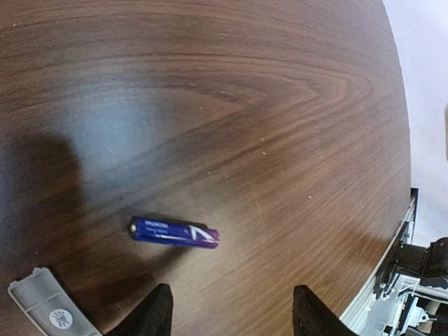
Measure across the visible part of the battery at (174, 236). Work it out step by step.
Actual size ≈ 1.0 cm
Edges: (173, 245), (176, 222)
Apparent size = √((176 − 173)² + (245 − 222)²) = 23 px
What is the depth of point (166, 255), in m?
0.108
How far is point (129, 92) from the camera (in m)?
0.092
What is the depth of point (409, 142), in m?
0.413
